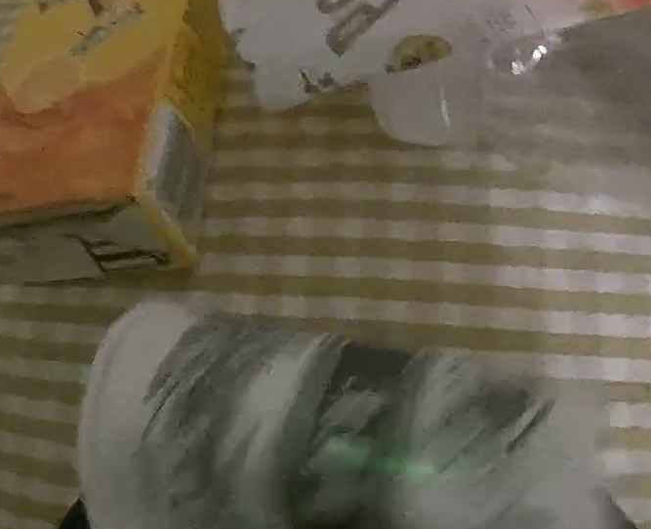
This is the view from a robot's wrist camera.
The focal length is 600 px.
closest between point 396,229 and point 262,436 = point 262,436
measured distance point 372,108 to point 24,266 = 0.097 metres
more remote of point 356,406 and point 634,249 = point 634,249
